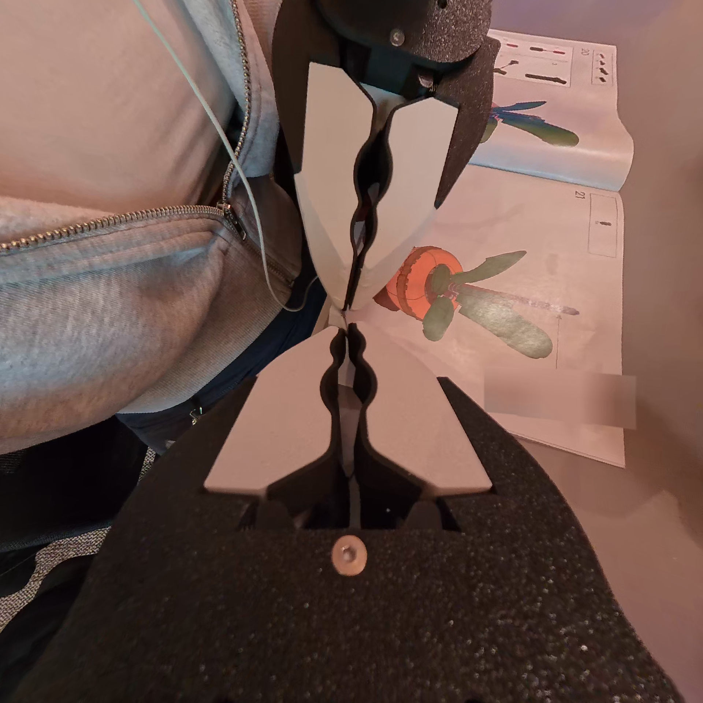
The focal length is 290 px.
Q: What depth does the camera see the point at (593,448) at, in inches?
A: 6.1 inches
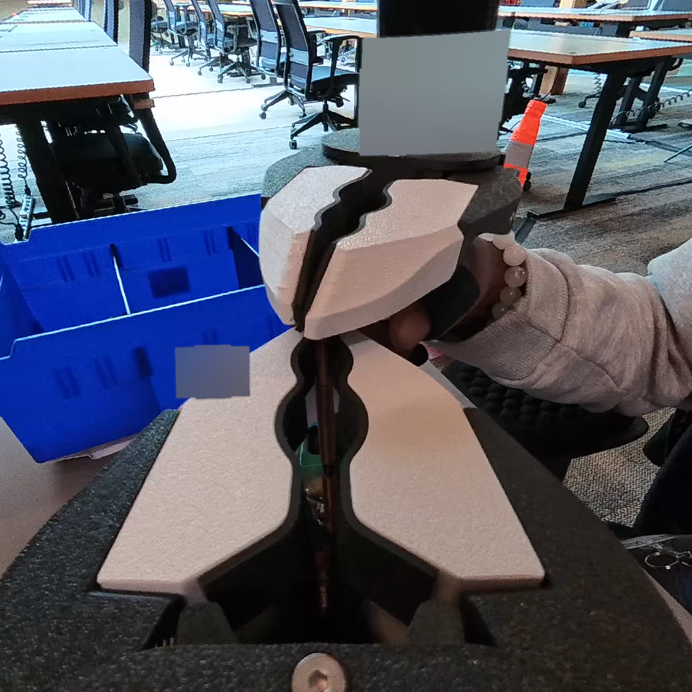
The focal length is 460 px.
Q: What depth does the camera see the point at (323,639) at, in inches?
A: 9.2 inches
